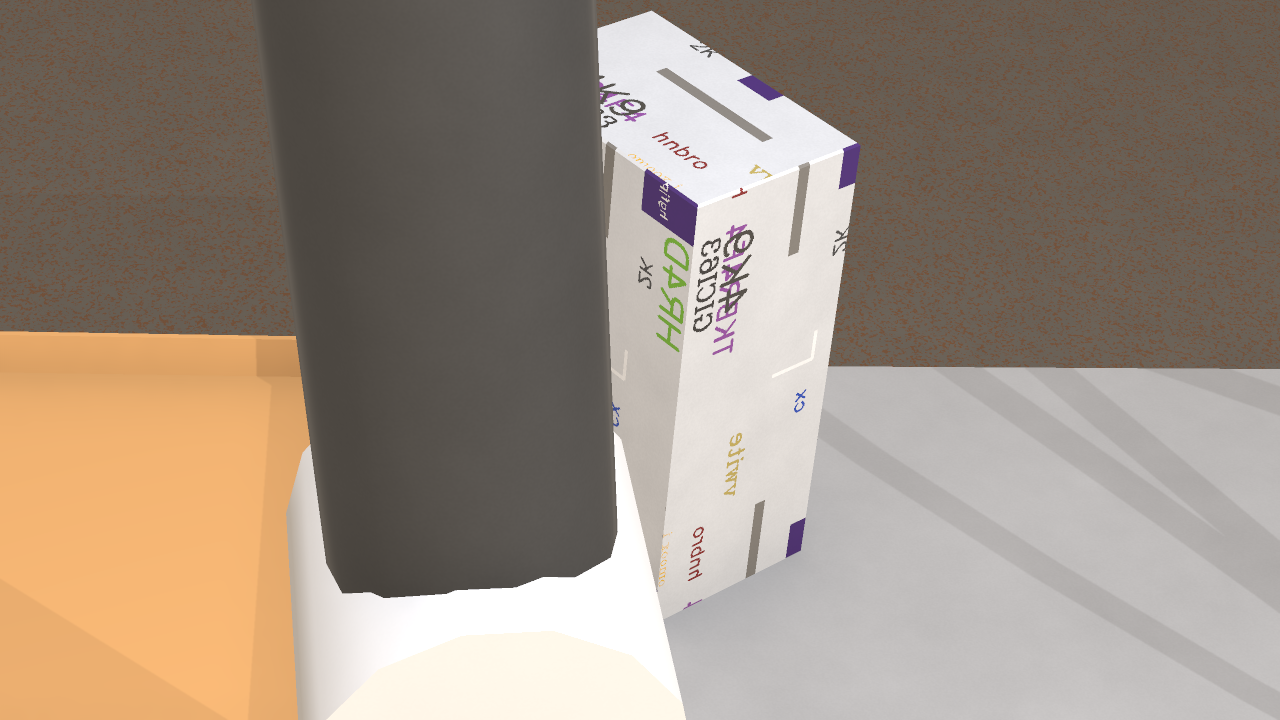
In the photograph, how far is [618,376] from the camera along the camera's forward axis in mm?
809

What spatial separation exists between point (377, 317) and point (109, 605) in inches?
13.01

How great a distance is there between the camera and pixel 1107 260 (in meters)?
2.595

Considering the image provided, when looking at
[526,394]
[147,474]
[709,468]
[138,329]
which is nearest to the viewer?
[526,394]

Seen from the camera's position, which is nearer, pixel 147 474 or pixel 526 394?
pixel 526 394

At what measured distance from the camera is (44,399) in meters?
0.913

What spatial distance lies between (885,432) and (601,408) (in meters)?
0.381

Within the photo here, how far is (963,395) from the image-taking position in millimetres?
962

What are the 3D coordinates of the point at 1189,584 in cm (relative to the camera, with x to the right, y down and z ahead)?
(19.3, 7.9, 88.1)

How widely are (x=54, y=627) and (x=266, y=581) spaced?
71 millimetres

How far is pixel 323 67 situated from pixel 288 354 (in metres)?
0.441

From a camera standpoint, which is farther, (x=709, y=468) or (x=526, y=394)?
(x=709, y=468)

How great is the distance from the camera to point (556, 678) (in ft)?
1.885

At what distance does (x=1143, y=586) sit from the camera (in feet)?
2.883

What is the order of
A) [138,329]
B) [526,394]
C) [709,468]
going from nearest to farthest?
1. [526,394]
2. [709,468]
3. [138,329]

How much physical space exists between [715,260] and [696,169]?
1.11 inches

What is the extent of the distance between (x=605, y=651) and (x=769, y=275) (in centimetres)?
23.8

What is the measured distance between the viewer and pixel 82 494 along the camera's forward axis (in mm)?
871

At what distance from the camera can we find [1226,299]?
255.2 centimetres

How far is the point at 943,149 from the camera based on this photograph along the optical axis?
108.32 inches

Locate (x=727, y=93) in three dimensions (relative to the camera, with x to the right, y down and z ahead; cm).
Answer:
(2.8, -8.5, 80.0)

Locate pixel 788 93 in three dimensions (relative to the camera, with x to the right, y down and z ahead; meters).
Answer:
(0.167, -0.300, 2.826)

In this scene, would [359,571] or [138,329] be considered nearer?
[359,571]
